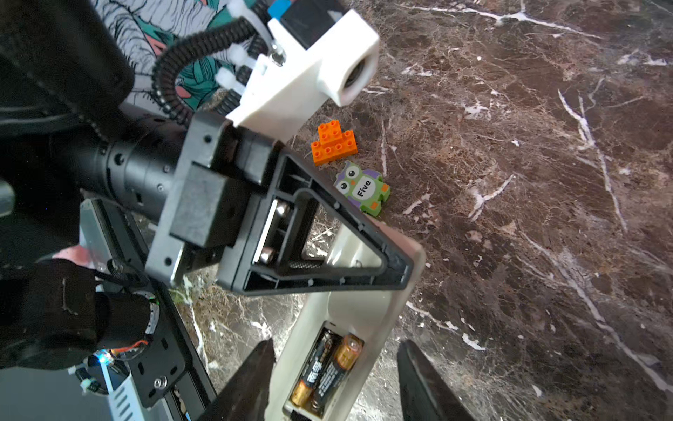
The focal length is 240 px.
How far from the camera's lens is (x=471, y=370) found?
8.91 inches

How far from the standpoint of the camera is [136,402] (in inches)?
11.68

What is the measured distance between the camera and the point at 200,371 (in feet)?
0.958

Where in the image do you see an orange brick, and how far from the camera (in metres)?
(333, 144), 0.333 metres

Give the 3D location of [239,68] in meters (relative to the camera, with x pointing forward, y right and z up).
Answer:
(0.132, -0.053, 0.079)

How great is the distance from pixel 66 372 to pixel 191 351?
20.8 centimetres

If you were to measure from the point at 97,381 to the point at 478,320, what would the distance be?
1.603ft

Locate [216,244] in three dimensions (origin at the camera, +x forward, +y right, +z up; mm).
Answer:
(93, -46, -10)

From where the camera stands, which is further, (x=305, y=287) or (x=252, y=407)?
(x=305, y=287)

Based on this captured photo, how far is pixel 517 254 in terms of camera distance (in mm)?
247

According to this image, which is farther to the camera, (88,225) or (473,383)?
(88,225)

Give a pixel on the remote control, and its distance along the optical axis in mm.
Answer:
(364, 302), 123 mm

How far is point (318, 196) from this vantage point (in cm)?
10.6

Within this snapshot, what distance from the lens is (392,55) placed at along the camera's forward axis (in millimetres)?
374

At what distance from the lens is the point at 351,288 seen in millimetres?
113

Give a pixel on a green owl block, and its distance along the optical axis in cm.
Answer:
(364, 189), 29.3 cm

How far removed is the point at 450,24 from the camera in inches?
14.38

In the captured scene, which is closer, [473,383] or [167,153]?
[167,153]
